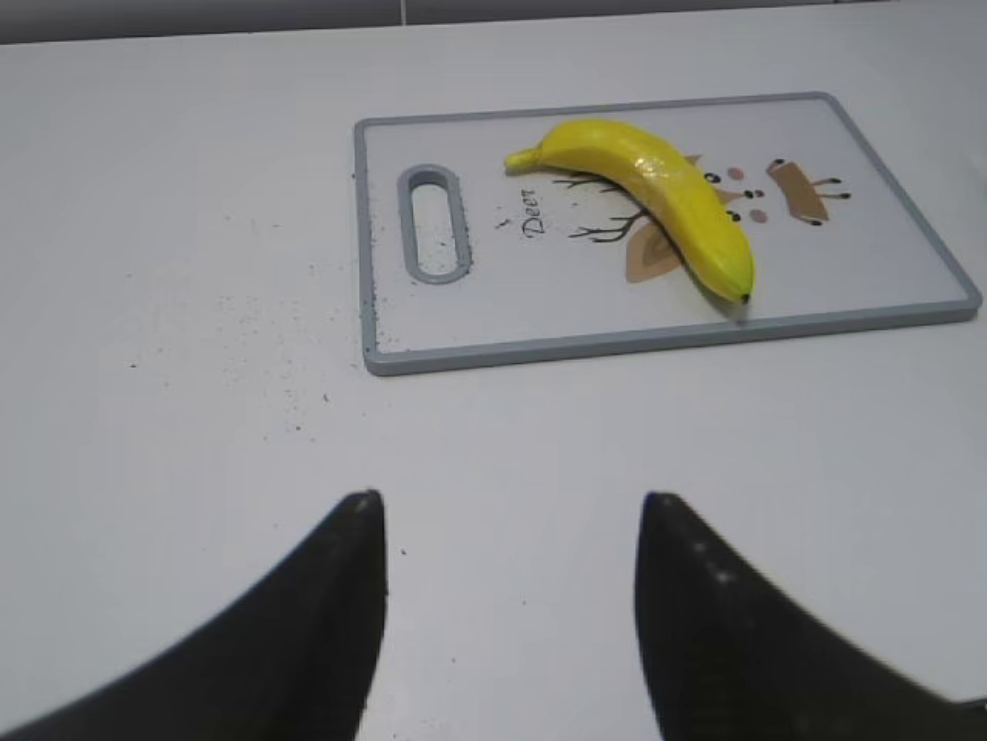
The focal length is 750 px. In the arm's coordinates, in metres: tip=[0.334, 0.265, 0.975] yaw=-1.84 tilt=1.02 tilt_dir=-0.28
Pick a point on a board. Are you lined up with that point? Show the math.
Board: pixel (864, 263)
Where the gripper would land, going straight down: below the picture
Offset right in the picture ≈ 0.222 m
Offset up in the picture ≈ 0.279 m
Picture right, in the arm's axes = (cos(yaw), sin(yaw)) = (cos(-1.84), sin(-1.84)) = (-0.266, -0.964)
Picture up, in the arm's axes = (-sin(yaw), cos(yaw)) = (0.964, -0.266)
Move = offset right × picture right + offset up × picture up = 0.222 × (-0.266, -0.964) + 0.279 × (0.964, -0.266) = (0.210, -0.288) m
Goal = tip + move = (0.334, 0.265) + (0.210, -0.288) = (0.544, -0.023) m
Length of the move = √(0.210² + (-0.288)²) = 0.356 m
Lined up (within 0.02 m)? 0.356 ≥ 0.02, so no
